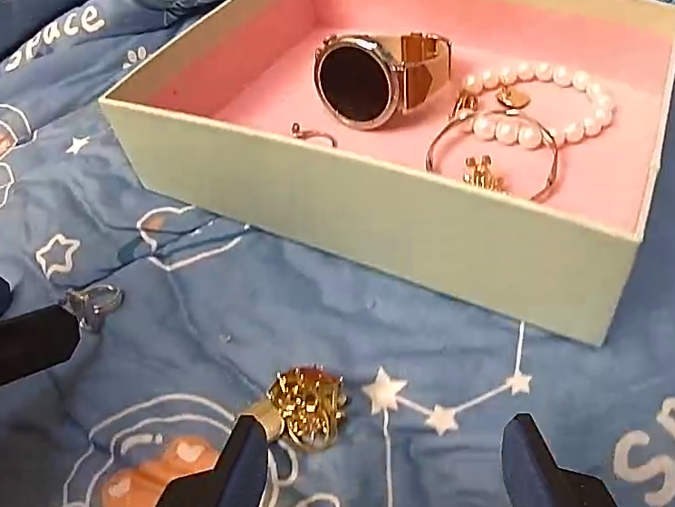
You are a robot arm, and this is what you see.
Turned upside down by a half turn, would the image show the pink-lined box @ (531,250) in its right half?
Answer: no
With columns numbered from the right edge, is the column shift that would bring the pink-lined box @ (531,250) to the centre negative or positive?
Answer: positive
If each were laid down on its own shelf, which would need the longer shelf, the watch @ (365,79) or the pink-lined box @ (531,250)?
Answer: the pink-lined box
